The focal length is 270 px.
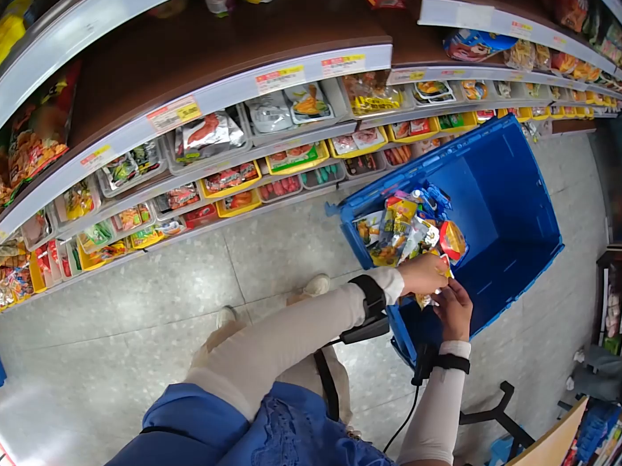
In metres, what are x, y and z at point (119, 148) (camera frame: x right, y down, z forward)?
(-0.271, -0.125, 0.304)

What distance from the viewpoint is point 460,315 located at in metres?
0.423

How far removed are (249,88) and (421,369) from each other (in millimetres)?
526

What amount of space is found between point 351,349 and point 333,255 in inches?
18.55

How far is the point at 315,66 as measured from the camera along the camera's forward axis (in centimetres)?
31.2

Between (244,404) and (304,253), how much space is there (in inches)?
41.52

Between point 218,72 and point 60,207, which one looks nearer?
point 218,72

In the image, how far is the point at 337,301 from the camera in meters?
0.301

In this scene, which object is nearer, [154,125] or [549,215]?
[154,125]

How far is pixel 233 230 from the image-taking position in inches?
48.49

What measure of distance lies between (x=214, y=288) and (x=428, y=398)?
110.5 centimetres

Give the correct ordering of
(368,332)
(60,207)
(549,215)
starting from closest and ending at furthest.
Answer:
(368,332) < (60,207) < (549,215)

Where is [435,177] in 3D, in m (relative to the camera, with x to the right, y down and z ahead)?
(0.402, -0.179, 0.797)

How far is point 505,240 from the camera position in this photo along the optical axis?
2.478 ft

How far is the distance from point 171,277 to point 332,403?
3.630ft

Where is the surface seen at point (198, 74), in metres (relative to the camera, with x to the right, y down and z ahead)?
(-0.153, -0.228, 0.312)

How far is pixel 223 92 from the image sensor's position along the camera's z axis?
1.003ft

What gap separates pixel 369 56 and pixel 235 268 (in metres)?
1.086

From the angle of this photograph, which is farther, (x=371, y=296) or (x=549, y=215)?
(x=549, y=215)

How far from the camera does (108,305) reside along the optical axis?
1.182 meters

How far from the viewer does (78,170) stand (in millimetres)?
293

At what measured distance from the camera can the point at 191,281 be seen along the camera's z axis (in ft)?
3.974

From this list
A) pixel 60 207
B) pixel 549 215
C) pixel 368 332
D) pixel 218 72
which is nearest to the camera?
pixel 218 72
